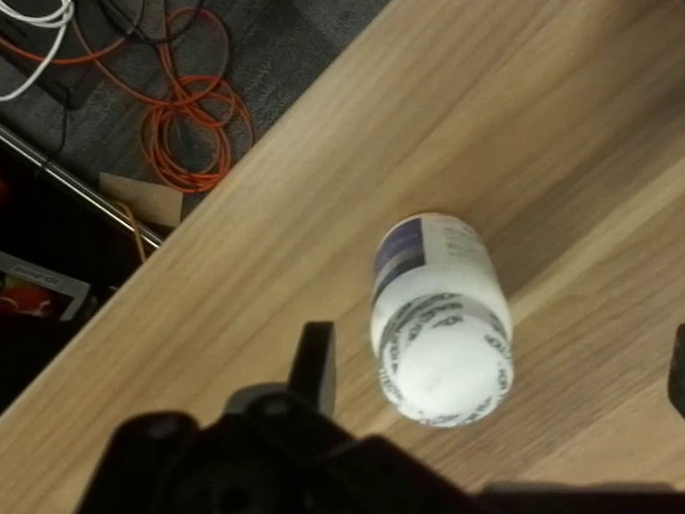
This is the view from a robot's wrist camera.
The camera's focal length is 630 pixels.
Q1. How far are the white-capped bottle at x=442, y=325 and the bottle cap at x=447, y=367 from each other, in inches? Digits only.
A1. 0.5

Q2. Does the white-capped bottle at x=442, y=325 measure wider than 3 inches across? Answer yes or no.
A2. no

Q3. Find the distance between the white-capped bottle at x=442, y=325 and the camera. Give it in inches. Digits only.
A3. 7.0

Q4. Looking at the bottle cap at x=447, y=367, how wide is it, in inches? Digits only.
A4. 1.5

